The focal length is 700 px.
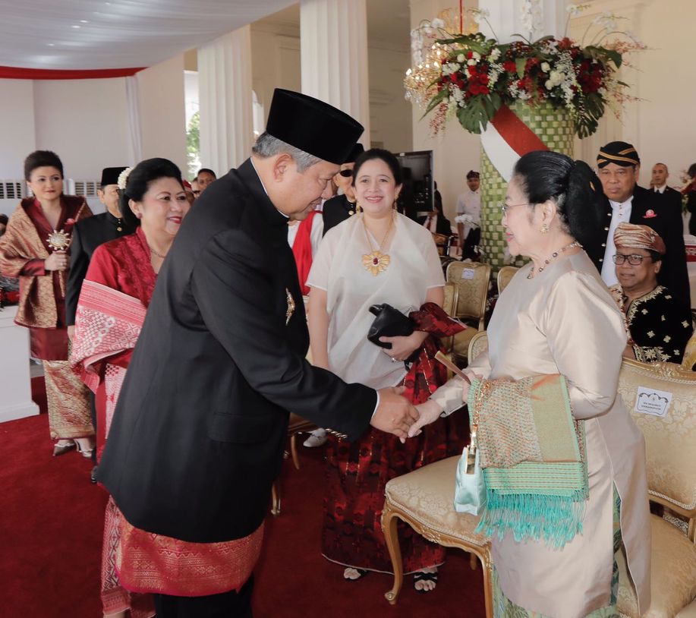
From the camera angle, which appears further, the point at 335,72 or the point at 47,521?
the point at 335,72

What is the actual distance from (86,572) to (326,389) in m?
1.80

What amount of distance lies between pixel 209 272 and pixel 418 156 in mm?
11425

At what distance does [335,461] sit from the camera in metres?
2.85

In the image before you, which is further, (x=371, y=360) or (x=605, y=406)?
(x=371, y=360)

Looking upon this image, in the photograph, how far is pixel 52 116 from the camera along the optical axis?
9.98 meters

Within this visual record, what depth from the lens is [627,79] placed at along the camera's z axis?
11352 mm

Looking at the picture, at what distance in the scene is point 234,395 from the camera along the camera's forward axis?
1.68 m

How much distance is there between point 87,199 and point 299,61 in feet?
22.2

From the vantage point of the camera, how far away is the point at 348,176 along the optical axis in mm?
4043

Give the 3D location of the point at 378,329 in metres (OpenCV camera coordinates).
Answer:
(0.11, 0.07, 2.60)

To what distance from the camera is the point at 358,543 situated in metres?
2.84

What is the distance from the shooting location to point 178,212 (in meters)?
2.49

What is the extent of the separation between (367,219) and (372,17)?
13.0 metres

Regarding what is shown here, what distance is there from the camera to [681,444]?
213 centimetres

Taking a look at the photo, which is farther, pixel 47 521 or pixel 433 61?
pixel 433 61

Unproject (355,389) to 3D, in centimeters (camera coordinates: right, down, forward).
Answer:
(2, 21, 183)

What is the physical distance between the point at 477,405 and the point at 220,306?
2.13 feet

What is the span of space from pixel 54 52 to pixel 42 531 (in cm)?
567

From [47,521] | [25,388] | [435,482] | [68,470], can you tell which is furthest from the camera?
[25,388]

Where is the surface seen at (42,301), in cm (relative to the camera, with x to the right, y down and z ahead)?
(-189, -5, 434)

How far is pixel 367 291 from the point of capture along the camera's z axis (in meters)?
2.78

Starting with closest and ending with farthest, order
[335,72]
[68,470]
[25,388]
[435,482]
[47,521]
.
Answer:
[435,482] → [47,521] → [68,470] → [25,388] → [335,72]
